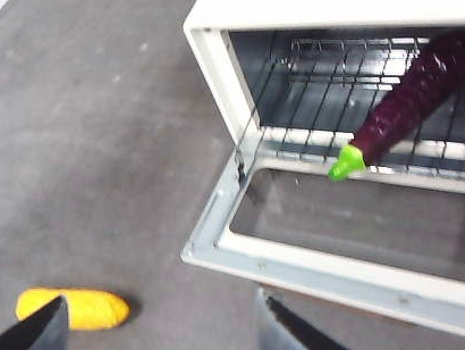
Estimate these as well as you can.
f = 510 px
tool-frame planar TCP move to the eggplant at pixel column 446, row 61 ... Right by 0.224 m, up by 0.033 m
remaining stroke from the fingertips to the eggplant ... 0.309 m
